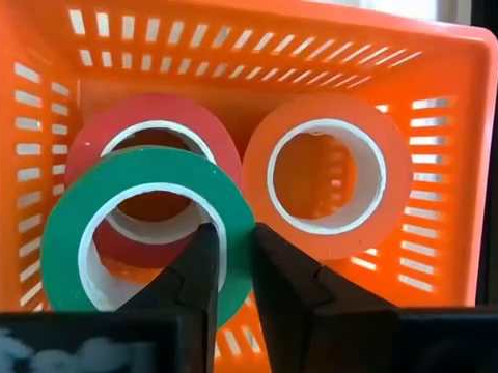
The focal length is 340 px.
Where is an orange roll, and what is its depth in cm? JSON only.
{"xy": [324, 115], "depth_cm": 12.2}
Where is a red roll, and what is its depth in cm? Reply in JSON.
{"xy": [118, 127], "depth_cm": 11.1}
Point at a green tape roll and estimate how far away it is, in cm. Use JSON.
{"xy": [142, 171], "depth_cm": 9.2}
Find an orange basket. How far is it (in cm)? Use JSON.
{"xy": [230, 32], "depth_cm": 9.9}
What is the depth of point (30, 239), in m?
0.109
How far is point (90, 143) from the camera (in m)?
0.112
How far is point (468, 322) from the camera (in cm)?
3.5
